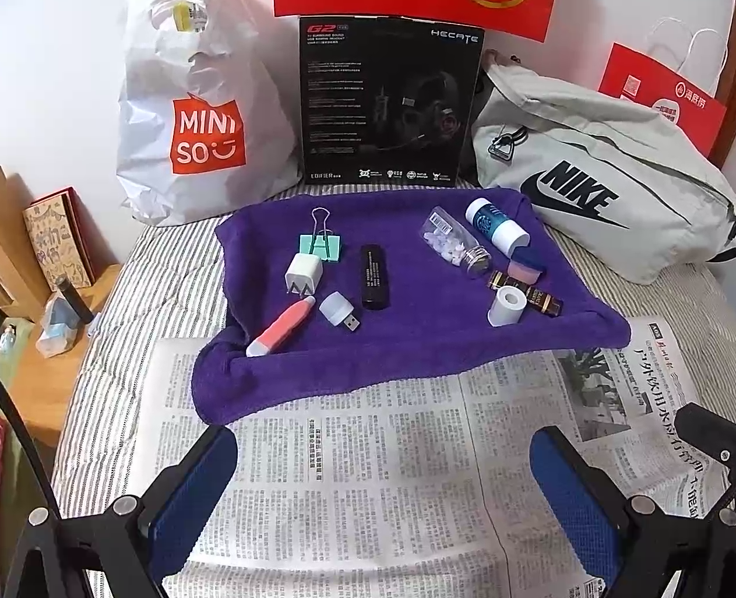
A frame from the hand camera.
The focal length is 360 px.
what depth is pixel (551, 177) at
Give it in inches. It's about 15 inches away.
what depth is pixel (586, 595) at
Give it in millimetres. 146 millimetres from the camera.
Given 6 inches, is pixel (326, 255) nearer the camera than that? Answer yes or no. no
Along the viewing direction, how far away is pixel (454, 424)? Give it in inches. Somewhere near 10 inches.
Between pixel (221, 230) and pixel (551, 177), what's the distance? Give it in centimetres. It's about 38 centimetres.
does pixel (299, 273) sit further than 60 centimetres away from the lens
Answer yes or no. no
